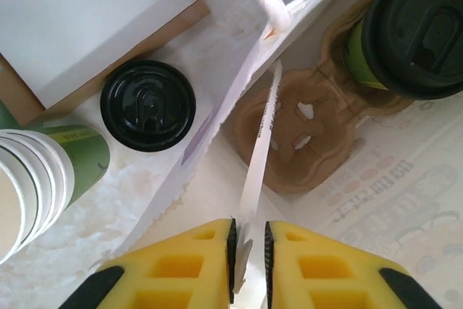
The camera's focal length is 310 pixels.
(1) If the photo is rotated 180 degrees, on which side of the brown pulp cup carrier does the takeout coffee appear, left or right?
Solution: Left
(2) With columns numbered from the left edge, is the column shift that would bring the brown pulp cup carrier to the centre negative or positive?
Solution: Negative
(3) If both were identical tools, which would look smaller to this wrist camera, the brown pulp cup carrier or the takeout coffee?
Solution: The brown pulp cup carrier
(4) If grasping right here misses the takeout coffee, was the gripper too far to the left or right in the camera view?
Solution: Left
